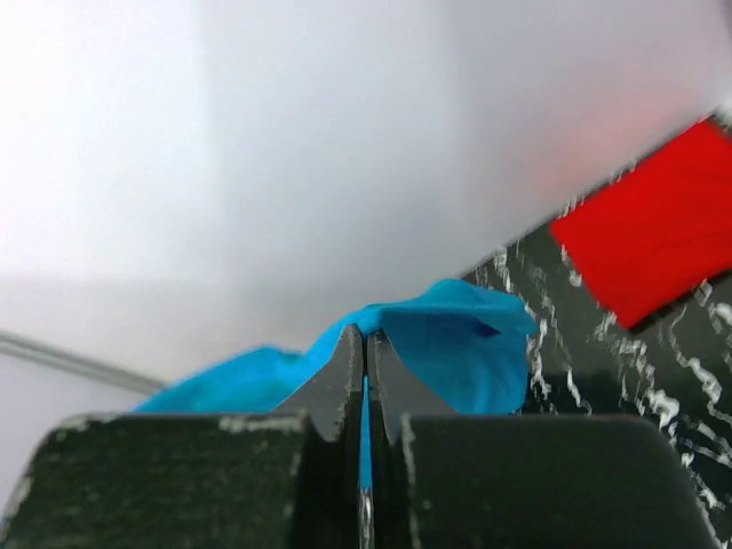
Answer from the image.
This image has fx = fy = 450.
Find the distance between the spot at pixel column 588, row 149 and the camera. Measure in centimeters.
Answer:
67.1 cm
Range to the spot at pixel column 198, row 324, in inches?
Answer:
35.0 in
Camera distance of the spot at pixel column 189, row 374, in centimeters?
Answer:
102.4 cm
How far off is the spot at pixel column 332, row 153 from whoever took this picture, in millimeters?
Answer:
634 mm
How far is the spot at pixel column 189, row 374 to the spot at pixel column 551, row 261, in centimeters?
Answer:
81.0 cm
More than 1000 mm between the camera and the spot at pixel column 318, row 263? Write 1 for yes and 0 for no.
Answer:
0
